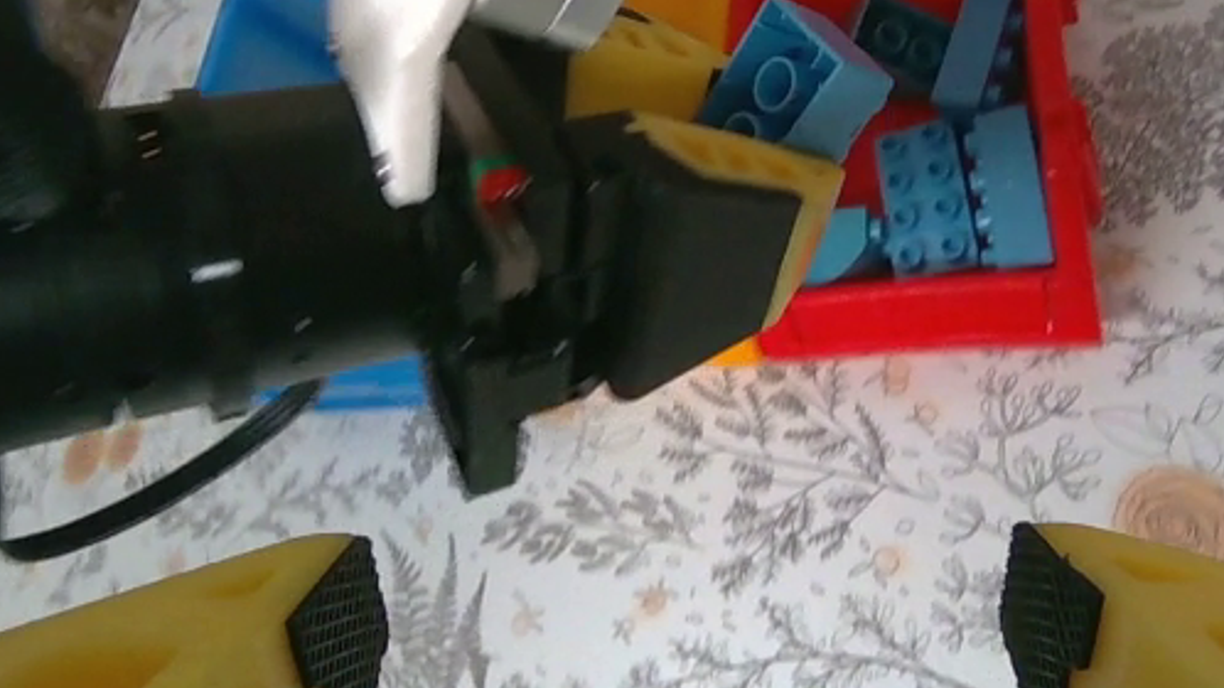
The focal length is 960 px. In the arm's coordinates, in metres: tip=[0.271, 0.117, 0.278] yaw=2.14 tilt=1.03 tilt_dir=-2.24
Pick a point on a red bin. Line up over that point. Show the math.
Red bin: pixel (945, 313)
Where the gripper would land: (1100, 680)
Gap right in the picture ≈ -0.020 m
Gap up in the picture ≈ 0.113 m
Picture right, in the arm's axes = (cos(yaw), sin(yaw)) = (cos(2.14), sin(2.14)) = (-0.539, 0.842)
Picture up, in the arm's axes = (-sin(yaw), cos(yaw)) = (-0.842, -0.539)
Move = gap right · picture right + gap up · picture up = -0.020 · (-0.539, 0.842) + 0.113 · (-0.842, -0.539) = (-0.084, -0.078) m
New position = tip + move = (0.271, 0.117) + (-0.084, -0.078) = (0.187, 0.039) m
Distance to move = √((-0.084)² + (-0.078)²) = 0.115 m
Already lined up (within 0.02 m)? 0.115 ≥ 0.02, so no
